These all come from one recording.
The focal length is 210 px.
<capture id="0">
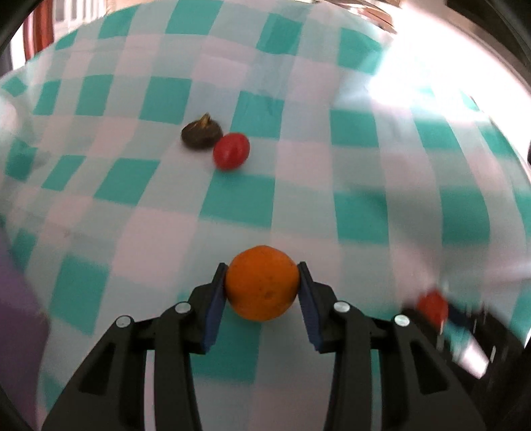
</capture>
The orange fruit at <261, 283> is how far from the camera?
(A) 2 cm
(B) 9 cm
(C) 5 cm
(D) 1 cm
B
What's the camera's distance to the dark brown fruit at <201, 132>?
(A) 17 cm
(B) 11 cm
A
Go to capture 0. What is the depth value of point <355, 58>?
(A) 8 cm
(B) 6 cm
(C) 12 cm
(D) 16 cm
D
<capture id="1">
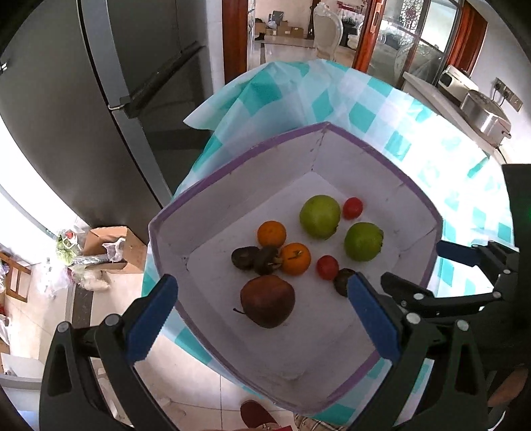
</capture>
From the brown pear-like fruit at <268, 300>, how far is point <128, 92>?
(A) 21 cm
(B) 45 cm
B
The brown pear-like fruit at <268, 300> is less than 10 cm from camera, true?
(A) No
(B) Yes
A
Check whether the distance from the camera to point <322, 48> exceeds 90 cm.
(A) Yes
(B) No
A
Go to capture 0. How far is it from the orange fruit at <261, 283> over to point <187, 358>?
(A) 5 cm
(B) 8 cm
A
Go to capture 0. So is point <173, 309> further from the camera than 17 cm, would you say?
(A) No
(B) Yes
A
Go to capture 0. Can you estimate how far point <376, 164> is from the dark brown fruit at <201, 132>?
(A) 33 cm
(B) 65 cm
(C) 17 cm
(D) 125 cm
C
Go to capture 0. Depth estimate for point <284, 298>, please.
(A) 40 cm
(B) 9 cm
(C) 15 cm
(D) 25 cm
B
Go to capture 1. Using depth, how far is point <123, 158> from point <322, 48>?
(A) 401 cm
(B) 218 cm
B
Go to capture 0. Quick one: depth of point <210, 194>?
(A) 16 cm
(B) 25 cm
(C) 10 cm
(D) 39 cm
A
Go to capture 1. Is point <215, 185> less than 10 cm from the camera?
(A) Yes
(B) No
B
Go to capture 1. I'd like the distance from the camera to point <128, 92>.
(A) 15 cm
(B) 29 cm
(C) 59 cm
B
